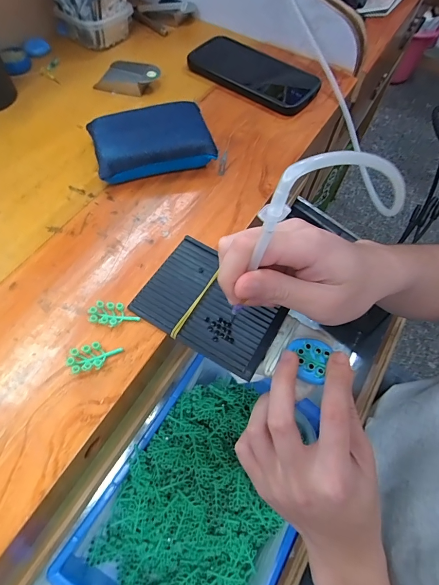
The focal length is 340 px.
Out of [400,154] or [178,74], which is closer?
[178,74]

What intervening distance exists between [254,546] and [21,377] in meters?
0.324

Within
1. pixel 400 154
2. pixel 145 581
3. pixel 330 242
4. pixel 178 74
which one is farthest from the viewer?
pixel 400 154

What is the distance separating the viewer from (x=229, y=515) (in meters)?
0.371

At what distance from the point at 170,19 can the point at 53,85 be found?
0.201 m

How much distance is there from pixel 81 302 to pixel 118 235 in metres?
0.071

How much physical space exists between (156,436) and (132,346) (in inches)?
7.15

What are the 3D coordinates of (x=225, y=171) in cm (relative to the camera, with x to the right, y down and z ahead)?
(0.6, -12.3, 35.1)

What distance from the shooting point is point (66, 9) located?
0.418 meters

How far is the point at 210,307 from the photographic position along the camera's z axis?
0.271 meters

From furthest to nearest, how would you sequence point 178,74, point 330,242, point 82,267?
point 178,74 → point 82,267 → point 330,242

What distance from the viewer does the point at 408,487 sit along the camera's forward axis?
31.3cm

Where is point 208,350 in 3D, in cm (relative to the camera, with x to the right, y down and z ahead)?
(-0.8, 4.3, 25.4)

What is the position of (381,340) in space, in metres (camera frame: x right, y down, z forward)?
(0.235, 0.069, 0.498)

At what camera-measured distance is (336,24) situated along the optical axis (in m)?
0.417

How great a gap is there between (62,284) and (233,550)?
1.107 feet

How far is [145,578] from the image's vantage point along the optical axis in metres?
0.377

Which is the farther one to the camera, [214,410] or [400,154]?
[400,154]

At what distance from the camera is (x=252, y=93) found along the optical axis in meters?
0.406

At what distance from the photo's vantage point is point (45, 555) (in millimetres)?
301

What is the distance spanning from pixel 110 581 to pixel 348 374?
0.360 m

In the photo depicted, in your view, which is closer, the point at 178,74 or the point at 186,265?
the point at 186,265

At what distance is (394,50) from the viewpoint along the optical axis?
71.5 cm
